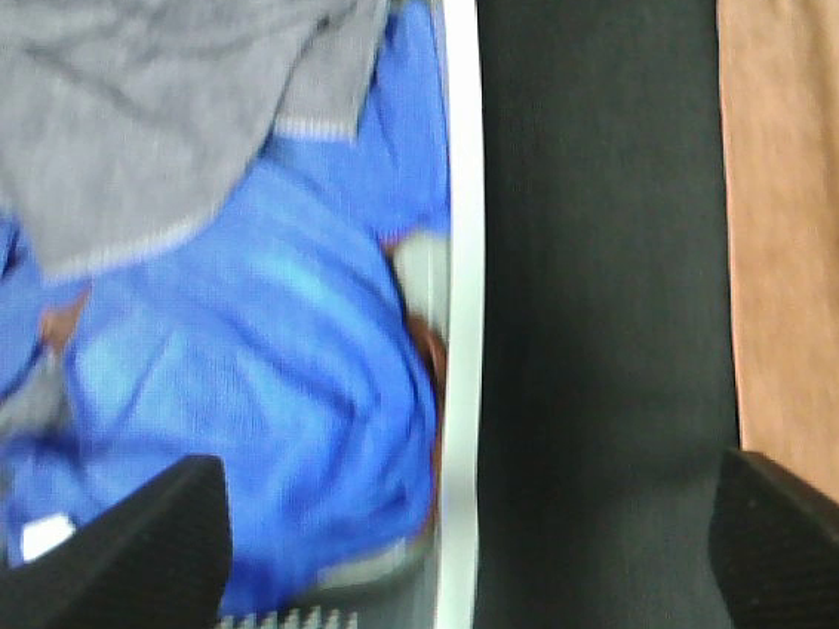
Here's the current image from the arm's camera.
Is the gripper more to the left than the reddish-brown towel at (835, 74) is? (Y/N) Y
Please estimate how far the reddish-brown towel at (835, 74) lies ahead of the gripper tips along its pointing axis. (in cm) approx. 33.1 cm
